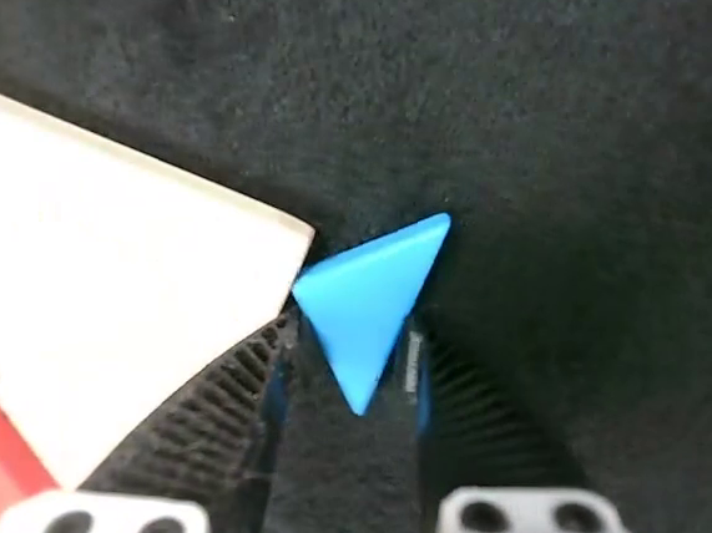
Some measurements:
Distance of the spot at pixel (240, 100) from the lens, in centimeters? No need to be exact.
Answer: 11 cm
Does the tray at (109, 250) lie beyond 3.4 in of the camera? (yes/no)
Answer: yes
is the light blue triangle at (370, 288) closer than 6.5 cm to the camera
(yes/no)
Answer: no
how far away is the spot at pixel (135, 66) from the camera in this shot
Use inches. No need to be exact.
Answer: 4 in
